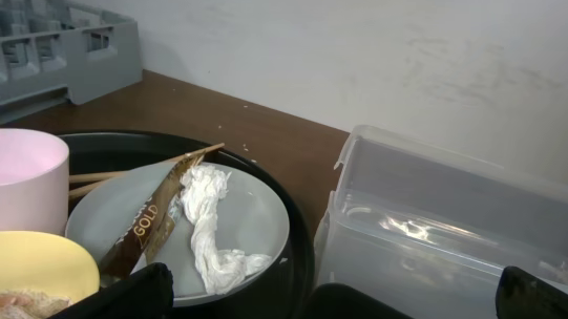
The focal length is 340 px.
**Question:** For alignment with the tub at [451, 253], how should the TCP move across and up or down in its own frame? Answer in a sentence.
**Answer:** Move the gripper 8.2 cm to the right and 8.7 cm down.

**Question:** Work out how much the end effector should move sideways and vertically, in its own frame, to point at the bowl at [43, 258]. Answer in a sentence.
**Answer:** The gripper should go 19.6 cm to the left and 8.6 cm down.

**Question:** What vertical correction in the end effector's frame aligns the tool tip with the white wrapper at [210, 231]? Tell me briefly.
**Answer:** Shift 12.9 cm down.

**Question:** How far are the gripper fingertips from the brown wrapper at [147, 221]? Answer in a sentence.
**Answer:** From the fingertips, the distance to the brown wrapper at [147, 221] comes to 24.8 cm.

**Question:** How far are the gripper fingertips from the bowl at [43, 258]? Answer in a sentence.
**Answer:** From the fingertips, the distance to the bowl at [43, 258] comes to 23.9 cm.

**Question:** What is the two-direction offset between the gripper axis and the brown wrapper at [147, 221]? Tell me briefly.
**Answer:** Go 15.8 cm to the left and 9.7 cm down.

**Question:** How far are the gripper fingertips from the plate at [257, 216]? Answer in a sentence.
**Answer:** From the fingertips, the distance to the plate at [257, 216] comes to 27.7 cm.

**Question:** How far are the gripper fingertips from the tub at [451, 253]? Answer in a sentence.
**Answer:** From the fingertips, the distance to the tub at [451, 253] comes to 16.7 cm.

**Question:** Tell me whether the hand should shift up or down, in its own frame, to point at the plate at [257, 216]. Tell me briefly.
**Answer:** It's down in the gripper's frame.

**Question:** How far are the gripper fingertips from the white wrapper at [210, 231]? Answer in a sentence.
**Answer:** From the fingertips, the distance to the white wrapper at [210, 231] comes to 26.2 cm.

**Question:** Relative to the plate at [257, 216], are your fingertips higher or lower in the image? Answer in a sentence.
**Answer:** In the image, the fingertips appear lower than the plate at [257, 216].

